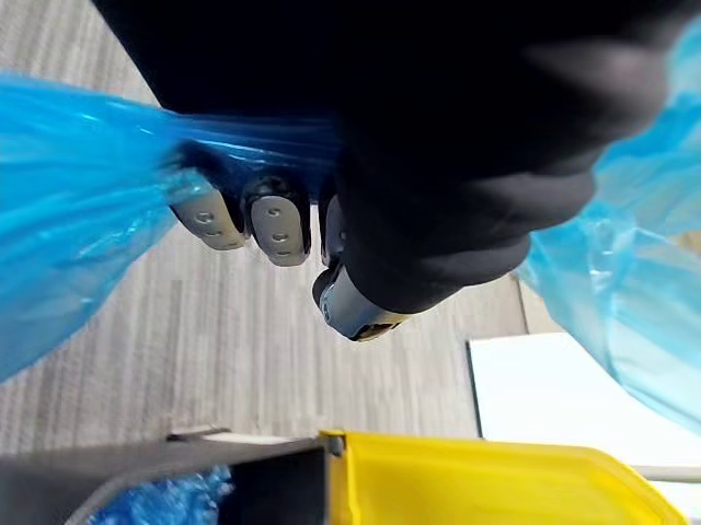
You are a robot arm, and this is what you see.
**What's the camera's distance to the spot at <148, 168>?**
9.5 cm

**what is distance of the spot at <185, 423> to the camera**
63.6 cm

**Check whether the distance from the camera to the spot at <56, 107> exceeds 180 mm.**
no

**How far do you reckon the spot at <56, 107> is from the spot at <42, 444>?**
60.1 cm

